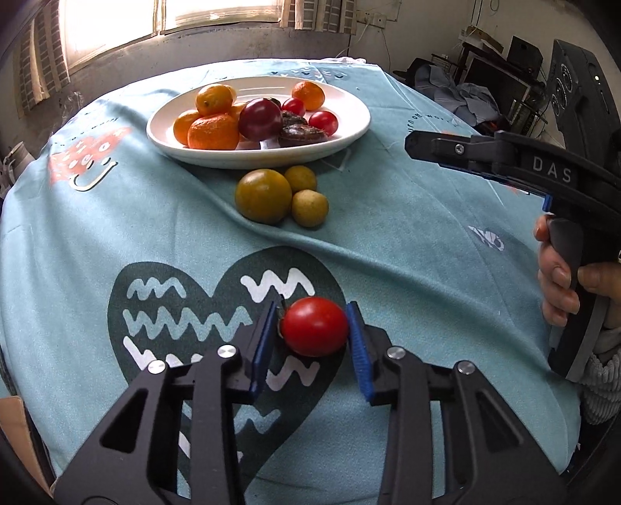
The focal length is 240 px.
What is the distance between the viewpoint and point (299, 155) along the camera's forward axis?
0.560 ft

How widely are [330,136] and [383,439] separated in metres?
0.259

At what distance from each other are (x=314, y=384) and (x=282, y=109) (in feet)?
0.861

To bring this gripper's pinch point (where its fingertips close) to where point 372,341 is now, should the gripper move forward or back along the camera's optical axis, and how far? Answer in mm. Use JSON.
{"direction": "back", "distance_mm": 44}

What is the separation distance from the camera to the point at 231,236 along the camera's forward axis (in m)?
0.156

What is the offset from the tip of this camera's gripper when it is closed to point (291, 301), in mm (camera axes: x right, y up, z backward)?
(-11, 3, -2)

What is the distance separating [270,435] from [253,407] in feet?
0.054

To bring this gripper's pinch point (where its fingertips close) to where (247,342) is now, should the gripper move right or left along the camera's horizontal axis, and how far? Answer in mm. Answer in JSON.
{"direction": "left", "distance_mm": 24}

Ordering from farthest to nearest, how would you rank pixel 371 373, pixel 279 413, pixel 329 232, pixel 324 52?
pixel 324 52
pixel 329 232
pixel 279 413
pixel 371 373

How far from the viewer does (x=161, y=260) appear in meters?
0.136

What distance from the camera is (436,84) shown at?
2.857 ft

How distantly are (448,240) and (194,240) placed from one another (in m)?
0.191

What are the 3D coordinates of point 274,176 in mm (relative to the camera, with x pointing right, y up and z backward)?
(-23, 46, -150)

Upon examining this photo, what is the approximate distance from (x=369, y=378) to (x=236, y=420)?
69 mm

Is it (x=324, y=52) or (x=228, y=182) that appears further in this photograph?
(x=324, y=52)

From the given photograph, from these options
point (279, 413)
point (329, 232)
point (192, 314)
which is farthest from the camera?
point (329, 232)

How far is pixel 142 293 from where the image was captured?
119mm

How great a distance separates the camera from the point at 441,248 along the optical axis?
16.5 centimetres

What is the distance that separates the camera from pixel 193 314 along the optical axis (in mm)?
119

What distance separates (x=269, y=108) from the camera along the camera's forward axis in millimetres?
176

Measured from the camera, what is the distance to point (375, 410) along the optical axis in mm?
93

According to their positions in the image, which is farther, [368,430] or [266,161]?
[266,161]

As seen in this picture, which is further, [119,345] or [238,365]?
[119,345]

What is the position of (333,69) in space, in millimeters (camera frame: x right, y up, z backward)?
(49, 384, -412)

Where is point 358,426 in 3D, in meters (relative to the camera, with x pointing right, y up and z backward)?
(0.023, -0.085, -0.088)

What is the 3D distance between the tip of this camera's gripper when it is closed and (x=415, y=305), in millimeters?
65

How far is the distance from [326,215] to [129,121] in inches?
12.88
